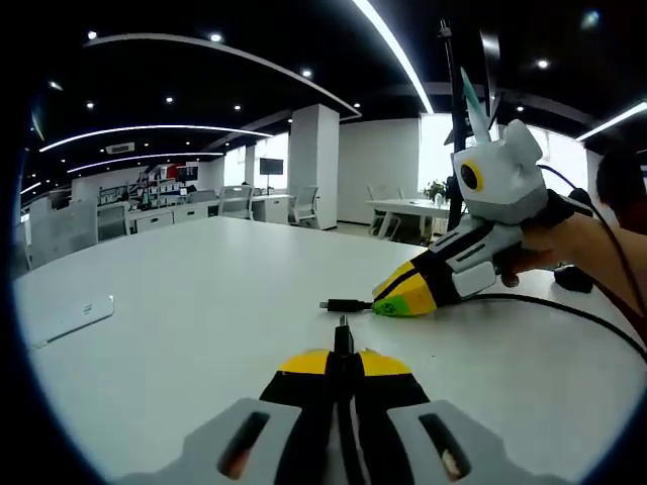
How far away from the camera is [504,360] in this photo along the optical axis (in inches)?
3.86

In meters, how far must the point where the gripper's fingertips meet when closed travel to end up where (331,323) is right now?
0.03

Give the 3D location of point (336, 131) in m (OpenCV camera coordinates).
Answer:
(-0.087, -2.341, 3.838)

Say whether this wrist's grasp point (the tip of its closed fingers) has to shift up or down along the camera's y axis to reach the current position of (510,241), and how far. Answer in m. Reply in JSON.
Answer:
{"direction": "up", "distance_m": 0.055}

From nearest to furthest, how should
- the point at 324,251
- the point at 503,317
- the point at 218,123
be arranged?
the point at 503,317, the point at 324,251, the point at 218,123

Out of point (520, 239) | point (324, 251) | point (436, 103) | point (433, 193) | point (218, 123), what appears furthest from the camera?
point (218, 123)

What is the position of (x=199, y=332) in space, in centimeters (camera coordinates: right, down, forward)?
(-10.6, 6.4, 12.5)

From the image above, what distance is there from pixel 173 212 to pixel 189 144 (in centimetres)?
506.8

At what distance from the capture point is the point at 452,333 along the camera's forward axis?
0.449ft

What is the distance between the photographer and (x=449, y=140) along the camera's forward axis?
1.26 metres

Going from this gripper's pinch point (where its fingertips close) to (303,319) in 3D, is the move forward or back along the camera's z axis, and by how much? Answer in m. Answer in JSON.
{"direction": "forward", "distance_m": 0.035}

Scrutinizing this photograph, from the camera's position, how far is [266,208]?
8.046ft

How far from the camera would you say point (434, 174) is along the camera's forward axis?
12.479ft

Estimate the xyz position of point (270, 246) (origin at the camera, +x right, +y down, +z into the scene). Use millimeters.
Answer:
(-122, -4, 357)

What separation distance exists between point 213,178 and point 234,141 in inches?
50.71

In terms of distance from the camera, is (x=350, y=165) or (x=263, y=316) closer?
(x=263, y=316)

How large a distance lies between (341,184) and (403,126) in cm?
195.5

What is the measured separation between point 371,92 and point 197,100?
3.25 m

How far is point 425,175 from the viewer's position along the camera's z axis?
12.788ft

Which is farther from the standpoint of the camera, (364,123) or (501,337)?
(364,123)

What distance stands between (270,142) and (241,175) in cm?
121.8

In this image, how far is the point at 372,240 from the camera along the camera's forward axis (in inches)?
16.13

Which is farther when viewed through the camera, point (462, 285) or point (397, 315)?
point (397, 315)

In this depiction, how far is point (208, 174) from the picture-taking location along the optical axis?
5.40m

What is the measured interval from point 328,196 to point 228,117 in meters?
3.02

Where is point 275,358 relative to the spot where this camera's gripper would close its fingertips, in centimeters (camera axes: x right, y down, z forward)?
(-3.8, 1.8, -0.9)

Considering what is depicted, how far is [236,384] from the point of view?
3.53 inches
